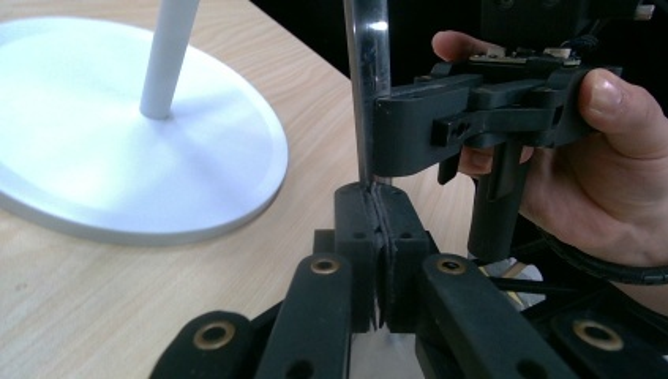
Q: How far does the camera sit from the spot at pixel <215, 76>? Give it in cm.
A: Close to 30.3 centimetres.
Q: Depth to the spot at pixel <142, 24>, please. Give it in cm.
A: Maybe 31.4 centimetres.
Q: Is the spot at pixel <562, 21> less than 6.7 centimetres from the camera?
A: Nope.
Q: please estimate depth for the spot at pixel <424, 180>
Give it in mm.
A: I'd say 405 millimetres.
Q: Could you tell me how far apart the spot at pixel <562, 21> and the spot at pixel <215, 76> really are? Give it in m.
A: It comes to 0.258 metres.
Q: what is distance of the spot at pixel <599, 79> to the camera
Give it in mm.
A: I'd say 141 millimetres.
